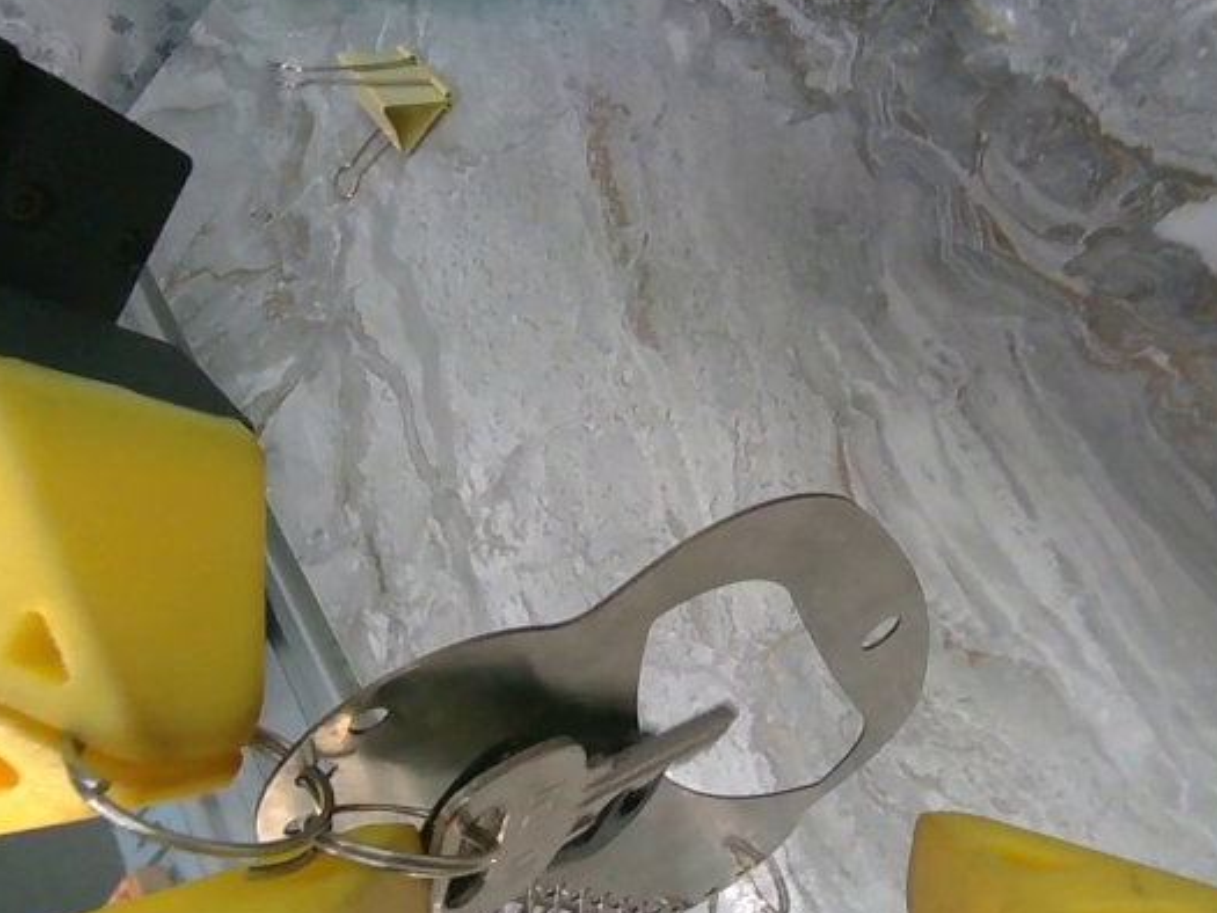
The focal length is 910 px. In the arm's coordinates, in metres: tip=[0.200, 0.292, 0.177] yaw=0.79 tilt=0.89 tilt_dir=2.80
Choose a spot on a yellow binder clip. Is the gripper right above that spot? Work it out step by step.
Yellow binder clip: at (390, 98)
Going straight down, the gripper lands at: (963, 843)
Offset right in the image ≈ -0.197 m
Offset up in the image ≈ 0.308 m
Image right, in the arm's axes = (cos(yaw), sin(yaw)) = (cos(0.79), sin(0.79)) = (0.704, 0.710)
Image up, in the arm's axes = (-sin(yaw), cos(yaw)) = (-0.710, 0.704)
Move = offset right * image right + offset up * image up = -0.197 * (0.704, 0.710) + 0.308 * (-0.710, 0.704) = (-0.357, 0.077) m
New position = tip + move = (0.200, 0.292) + (-0.357, 0.077) = (-0.157, 0.369) m
Distance to move = sqrt((-0.357)^2 + 0.077^2) = 0.365 m
Lined up (within 0.02 m)? 0.365 >= 0.02, so no
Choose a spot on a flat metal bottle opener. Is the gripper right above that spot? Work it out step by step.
Flat metal bottle opener: at (703, 647)
Going straight down, the gripper lands at: (963, 843)
Offset right in the image ≈ -0.070 m
Offset up in the image ≈ 0.058 m
Image right, in the arm's axes = (cos(yaw), sin(yaw)) = (cos(0.79), sin(0.79)) = (0.704, 0.710)
Image up, in the arm's axes = (-sin(yaw), cos(yaw)) = (-0.710, 0.704)
Move = offset right * image right + offset up * image up = -0.070 * (0.704, 0.710) + 0.058 * (-0.710, 0.704) = (-0.090, -0.009) m
New position = tip + move = (0.200, 0.292) + (-0.090, -0.009) = (0.110, 0.283) m
Distance to move = sqrt((-0.090)^2 + (-0.009)^2) = 0.090 m
Lined up (within 0.02 m)? 0.090 >= 0.02, so no
